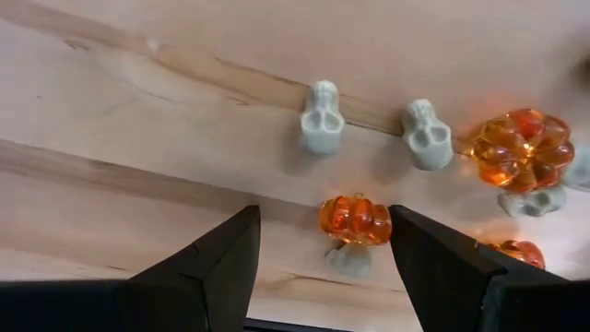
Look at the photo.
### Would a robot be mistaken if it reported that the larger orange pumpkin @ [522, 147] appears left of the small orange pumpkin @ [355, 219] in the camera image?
Yes.

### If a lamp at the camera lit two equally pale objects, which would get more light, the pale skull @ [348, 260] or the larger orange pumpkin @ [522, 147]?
The larger orange pumpkin.

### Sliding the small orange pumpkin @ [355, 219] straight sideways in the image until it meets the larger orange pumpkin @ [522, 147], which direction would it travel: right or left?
Right.

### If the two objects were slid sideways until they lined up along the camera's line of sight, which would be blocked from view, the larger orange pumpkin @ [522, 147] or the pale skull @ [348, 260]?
The pale skull.

